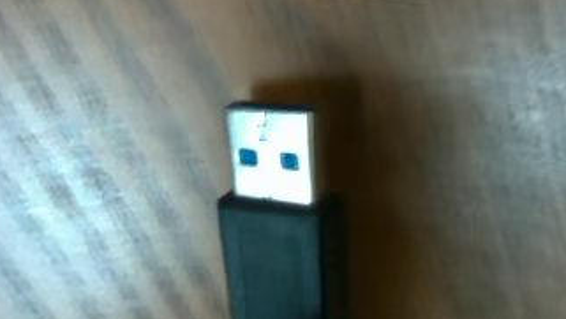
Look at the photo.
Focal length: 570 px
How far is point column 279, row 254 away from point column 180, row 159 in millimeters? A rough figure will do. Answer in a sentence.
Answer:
A straight line from point column 279, row 254 to point column 180, row 159 would be 20 mm long.
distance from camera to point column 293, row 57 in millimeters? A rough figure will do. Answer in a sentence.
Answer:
Point column 293, row 57 has a depth from the camera of 76 mm.
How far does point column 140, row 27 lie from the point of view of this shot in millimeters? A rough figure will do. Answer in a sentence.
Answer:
Point column 140, row 27 sits 76 mm from the camera.
